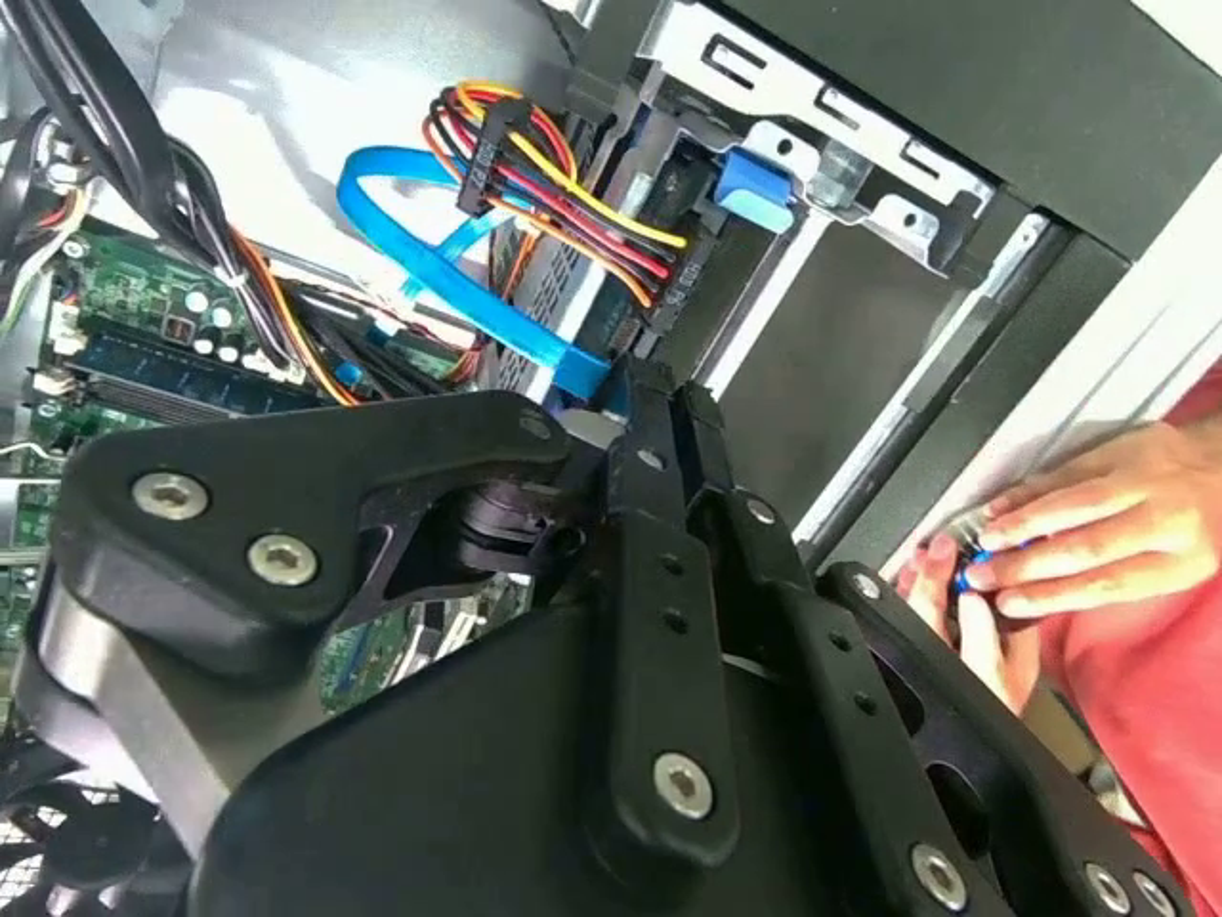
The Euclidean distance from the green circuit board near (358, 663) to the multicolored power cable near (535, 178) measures 0.300 m.
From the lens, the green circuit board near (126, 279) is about 0.284 m away.
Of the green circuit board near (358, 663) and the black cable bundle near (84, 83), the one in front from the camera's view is the black cable bundle.
